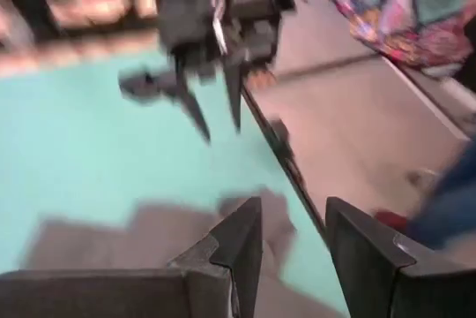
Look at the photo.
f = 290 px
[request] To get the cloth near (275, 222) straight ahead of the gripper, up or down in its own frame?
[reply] down
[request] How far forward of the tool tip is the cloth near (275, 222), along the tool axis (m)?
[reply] 0.33m
